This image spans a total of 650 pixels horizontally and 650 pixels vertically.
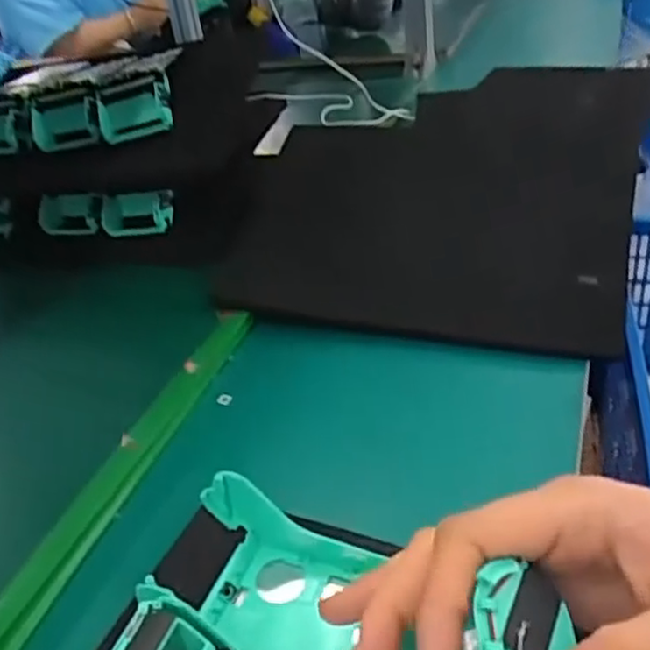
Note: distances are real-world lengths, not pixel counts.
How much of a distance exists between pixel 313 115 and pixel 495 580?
923mm

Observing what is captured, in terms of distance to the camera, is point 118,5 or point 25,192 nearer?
point 25,192

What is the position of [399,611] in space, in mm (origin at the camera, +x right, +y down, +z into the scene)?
(24, 94, 226)

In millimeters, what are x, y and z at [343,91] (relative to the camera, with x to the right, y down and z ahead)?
(28, -352, 1036)

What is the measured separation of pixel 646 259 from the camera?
4.649ft

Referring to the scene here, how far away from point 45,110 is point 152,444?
380 millimetres

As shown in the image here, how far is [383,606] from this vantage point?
0.23 m

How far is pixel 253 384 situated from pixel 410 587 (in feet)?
1.13

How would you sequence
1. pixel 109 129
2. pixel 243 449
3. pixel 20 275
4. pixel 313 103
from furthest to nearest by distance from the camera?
pixel 313 103
pixel 20 275
pixel 109 129
pixel 243 449

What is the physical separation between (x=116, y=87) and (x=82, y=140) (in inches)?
2.45

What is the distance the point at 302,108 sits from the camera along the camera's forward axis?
41.04 inches

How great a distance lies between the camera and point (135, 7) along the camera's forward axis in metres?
1.41

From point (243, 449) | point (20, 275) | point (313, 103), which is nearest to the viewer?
point (243, 449)

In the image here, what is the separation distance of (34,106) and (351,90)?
49.2cm

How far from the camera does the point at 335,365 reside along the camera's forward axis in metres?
0.57

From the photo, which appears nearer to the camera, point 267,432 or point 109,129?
point 267,432

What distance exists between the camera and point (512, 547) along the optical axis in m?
0.21

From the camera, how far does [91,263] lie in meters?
0.75

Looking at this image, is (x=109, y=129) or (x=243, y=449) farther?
(x=109, y=129)

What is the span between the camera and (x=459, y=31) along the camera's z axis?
1.31 m

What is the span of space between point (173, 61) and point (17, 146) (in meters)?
0.18

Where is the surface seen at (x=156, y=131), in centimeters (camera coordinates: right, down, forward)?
(-16.2, -18.6, 66.0)

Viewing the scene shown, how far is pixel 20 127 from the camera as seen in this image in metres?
0.68
